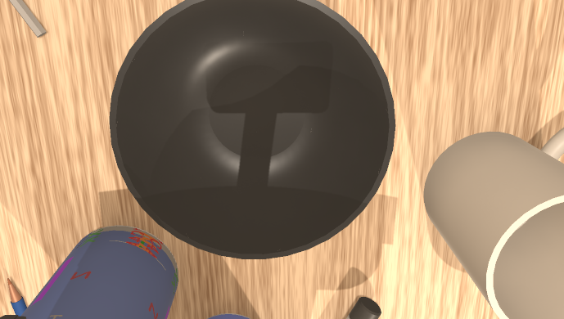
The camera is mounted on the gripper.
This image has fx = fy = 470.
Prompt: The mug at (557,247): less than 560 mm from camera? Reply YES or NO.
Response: YES.

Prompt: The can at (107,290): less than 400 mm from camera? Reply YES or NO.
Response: YES.

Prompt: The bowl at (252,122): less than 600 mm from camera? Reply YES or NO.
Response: YES.

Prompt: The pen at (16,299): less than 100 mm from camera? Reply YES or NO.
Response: NO.

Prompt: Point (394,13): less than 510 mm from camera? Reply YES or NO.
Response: YES.

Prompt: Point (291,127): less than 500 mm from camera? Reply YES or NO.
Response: YES.

